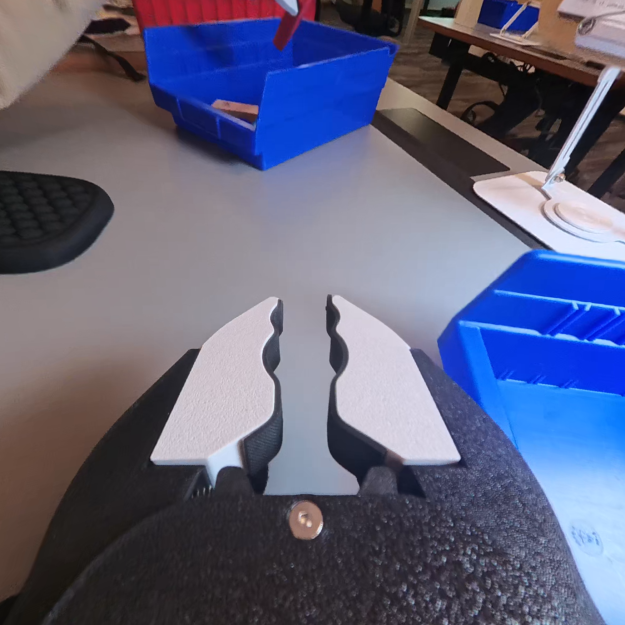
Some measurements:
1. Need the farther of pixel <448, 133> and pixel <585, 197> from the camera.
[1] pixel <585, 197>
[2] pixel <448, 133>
[2]
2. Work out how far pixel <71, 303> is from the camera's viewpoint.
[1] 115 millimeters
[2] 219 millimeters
[2]
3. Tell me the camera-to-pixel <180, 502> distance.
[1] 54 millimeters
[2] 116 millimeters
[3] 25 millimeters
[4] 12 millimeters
[1]
